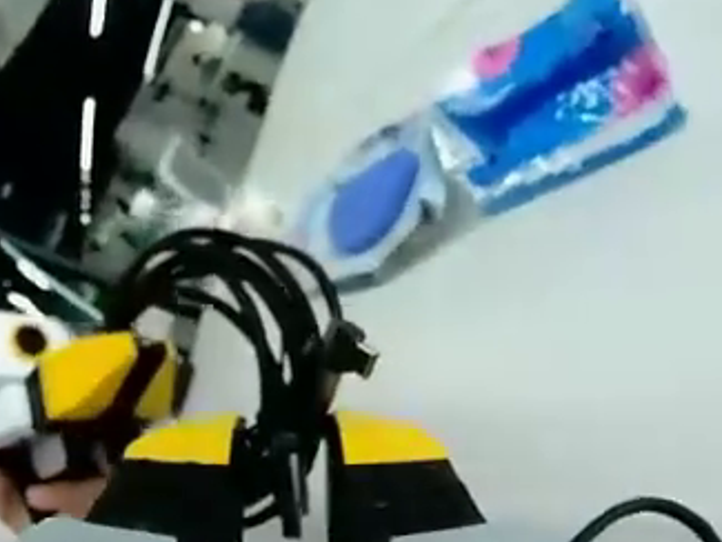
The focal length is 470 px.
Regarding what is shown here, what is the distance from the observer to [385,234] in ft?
1.059

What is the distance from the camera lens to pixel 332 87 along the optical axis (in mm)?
591

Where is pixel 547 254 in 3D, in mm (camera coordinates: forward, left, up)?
(204, -86, 5)

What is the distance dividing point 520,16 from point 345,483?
293 mm

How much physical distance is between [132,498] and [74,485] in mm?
164

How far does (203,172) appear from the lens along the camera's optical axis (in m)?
1.687

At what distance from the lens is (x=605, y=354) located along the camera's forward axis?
161mm

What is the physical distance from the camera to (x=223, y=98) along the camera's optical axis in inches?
176.68

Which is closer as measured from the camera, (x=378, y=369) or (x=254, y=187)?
(x=378, y=369)

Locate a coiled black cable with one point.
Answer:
(254,316)

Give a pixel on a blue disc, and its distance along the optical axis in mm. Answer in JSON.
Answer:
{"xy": [372, 198], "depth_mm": 351}

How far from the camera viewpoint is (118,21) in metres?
3.879

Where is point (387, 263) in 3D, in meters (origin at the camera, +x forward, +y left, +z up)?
(0.327, -0.019, 0.005)

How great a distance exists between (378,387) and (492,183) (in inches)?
5.37

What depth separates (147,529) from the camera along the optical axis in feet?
0.196

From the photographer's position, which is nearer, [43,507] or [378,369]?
[43,507]

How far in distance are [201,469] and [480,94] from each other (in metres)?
0.225

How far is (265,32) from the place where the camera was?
3.277 metres

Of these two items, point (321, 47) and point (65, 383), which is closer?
point (65, 383)
